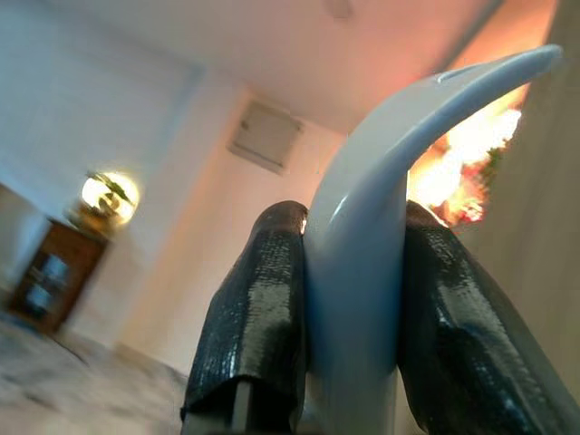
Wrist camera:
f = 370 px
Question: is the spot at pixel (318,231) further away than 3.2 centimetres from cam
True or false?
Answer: True

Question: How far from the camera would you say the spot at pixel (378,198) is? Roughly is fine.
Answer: ~6 centimetres

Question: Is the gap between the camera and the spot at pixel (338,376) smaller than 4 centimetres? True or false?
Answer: False

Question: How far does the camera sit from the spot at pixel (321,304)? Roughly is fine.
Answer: ~7 centimetres

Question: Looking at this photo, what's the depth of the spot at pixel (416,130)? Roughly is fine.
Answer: ~6 centimetres

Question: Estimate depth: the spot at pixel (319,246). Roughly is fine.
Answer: ~7 centimetres

